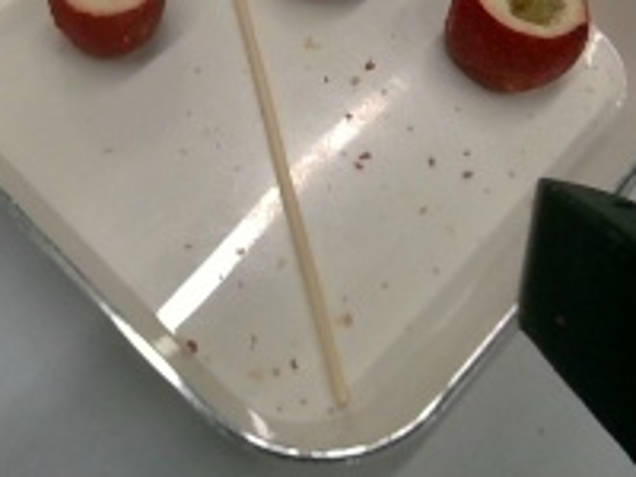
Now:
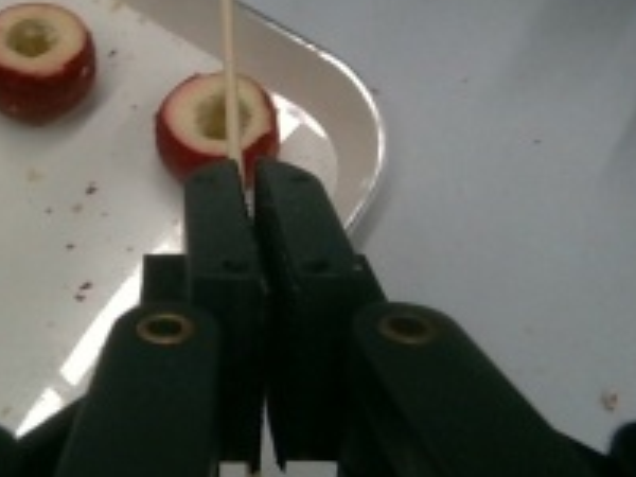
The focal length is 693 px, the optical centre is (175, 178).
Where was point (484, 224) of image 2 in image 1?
out of view
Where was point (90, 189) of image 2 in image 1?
[369, 64]
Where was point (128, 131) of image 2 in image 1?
[406, 16]
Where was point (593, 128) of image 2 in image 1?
out of view
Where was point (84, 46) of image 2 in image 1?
out of view
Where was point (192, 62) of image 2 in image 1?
out of view
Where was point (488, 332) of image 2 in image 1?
out of view
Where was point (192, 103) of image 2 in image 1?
out of view
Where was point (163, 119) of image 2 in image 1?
out of view
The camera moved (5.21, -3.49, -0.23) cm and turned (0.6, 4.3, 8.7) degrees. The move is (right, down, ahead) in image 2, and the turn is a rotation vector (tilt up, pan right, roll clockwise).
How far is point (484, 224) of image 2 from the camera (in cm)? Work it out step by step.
Match in image 1: out of view, so can't triangulate
Depth ~ 17.6 cm
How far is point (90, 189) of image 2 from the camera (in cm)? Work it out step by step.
Match in image 1: (369, 64)
Lens distortion: small
Without the rotation = (369, 64) rotated by (-0.6, -4.3, -8.7) degrees = (295, 50)
Shift in x = 295 - 90 = 205 px
Pixels from centre = 295 - 175 = 120 px
Depth = (focal length * move right - pixels from centre * move ahead) / shift = (693 * 5.21 - 120 * (-0.23)) / 205 = (3610.53 - (-27.6)) / 205 = 3638.13 / 205 = 17.7 cm
